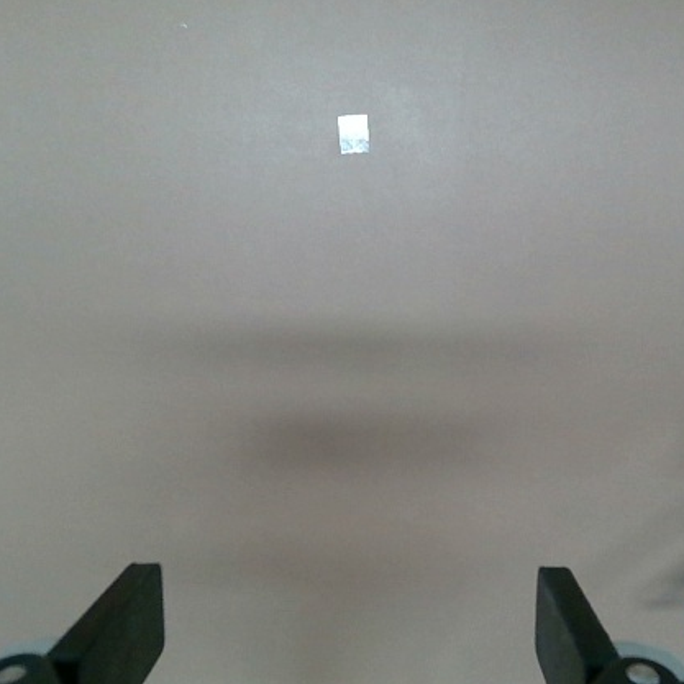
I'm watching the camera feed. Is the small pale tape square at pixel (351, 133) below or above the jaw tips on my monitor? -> above
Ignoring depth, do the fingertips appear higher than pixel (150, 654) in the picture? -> yes
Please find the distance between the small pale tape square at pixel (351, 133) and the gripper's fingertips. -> 0.44 m
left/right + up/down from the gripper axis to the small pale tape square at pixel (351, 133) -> 0.02 m to the left / 0.20 m up
